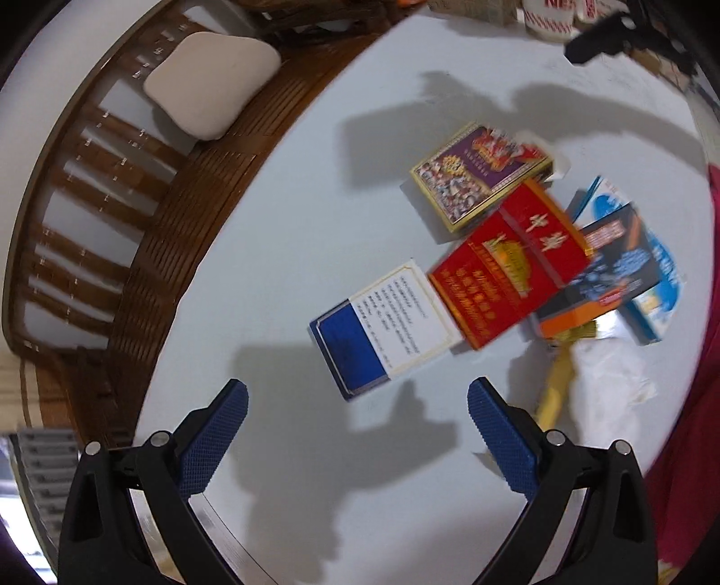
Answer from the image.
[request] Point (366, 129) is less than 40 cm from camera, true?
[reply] yes
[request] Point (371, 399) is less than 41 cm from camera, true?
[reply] yes
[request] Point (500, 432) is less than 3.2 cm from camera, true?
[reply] no
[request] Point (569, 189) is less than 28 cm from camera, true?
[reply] yes
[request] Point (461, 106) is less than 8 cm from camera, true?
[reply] no
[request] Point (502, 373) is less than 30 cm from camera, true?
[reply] yes
